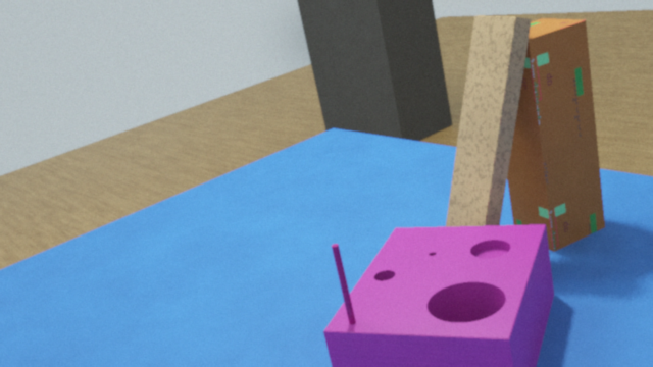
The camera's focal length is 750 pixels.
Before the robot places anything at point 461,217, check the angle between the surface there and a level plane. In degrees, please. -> 70
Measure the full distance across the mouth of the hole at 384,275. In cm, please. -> 1.5
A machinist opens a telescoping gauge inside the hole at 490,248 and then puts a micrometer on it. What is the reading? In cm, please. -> 2.7
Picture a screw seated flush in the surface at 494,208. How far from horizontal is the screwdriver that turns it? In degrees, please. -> 0
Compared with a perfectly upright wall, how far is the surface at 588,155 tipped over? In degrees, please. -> 0
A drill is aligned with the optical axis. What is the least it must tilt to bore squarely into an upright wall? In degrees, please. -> 20
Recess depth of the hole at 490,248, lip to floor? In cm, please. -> 0.7
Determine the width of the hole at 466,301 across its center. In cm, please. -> 4.6
